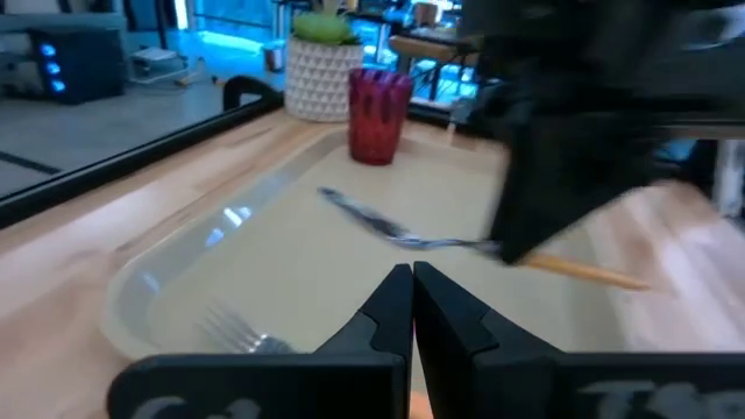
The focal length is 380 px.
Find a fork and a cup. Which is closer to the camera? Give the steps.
Fork: at (226, 327), depth ≈ 25.7 cm
Cup: at (381, 89), depth ≈ 46.1 cm
Compare the depths: 25.7 < 46.1
Answer: fork
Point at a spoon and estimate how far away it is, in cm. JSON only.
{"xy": [368, 217], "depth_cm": 40.4}
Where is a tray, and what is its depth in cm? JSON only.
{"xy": [272, 257], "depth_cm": 32.6}
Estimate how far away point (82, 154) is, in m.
2.196
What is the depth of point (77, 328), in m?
0.241
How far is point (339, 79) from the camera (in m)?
0.613
